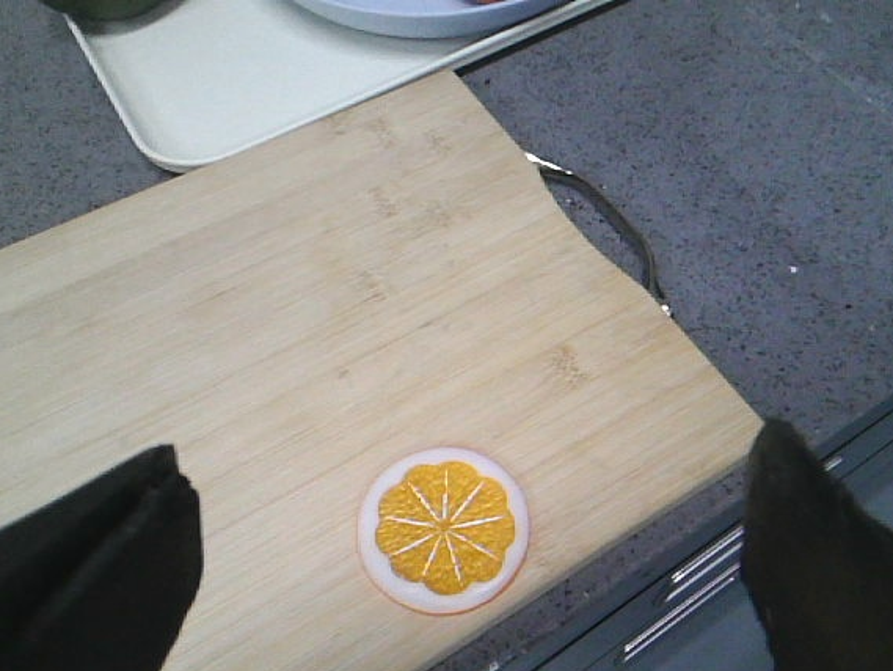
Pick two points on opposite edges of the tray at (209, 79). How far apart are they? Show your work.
True span ≈ 23.2 cm
Edges: (110, 97), (553, 26)
Apparent span = √((553 - 110)² + (97 - 26)²) = 449 px
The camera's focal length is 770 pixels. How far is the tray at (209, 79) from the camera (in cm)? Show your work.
Distance from the camera = focal length × true span / apparent span = 770 × 23.2 / 449 = 39.8 cm
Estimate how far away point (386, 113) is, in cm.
37.3
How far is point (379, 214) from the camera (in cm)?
34.0
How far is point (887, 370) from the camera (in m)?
0.312
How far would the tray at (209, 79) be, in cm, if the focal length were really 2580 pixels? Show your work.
Distance from the camera = focal length × true span / apparent span = 2580 × 23.2 / 449 = 133.3 cm
